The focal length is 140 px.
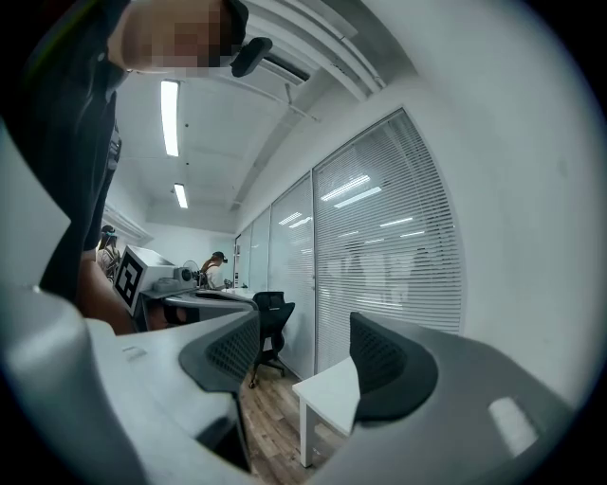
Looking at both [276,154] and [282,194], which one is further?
[276,154]

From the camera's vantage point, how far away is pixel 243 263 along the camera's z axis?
3647 mm

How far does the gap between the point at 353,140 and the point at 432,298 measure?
1392 millimetres

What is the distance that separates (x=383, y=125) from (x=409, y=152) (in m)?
0.378

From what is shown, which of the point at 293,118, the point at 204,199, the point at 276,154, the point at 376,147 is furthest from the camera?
the point at 204,199

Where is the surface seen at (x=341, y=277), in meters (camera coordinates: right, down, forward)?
(0.306, 0.286, 1.143)

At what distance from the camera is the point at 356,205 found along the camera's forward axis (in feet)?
3.624

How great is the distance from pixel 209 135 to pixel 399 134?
2854 millimetres

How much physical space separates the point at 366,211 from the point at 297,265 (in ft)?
3.127

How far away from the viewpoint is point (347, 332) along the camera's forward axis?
1.010 metres

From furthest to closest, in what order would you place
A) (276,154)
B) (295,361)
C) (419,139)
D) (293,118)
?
(276,154)
(293,118)
(295,361)
(419,139)

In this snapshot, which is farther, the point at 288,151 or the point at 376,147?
the point at 288,151

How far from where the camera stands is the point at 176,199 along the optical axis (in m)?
3.590

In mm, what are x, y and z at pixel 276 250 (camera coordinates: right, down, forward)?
(-414, 122, 2086)

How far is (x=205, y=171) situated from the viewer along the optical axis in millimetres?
2800

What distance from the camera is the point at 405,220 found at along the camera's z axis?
79.7 centimetres

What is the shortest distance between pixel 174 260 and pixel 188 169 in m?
2.926

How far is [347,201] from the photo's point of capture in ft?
3.856

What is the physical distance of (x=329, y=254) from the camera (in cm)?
127.5

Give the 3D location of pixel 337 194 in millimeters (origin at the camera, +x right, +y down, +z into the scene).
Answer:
(301, -442, 1277)

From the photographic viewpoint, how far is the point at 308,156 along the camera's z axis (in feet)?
5.436

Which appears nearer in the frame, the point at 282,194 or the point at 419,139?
the point at 419,139

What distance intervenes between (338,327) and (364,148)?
1.549 metres
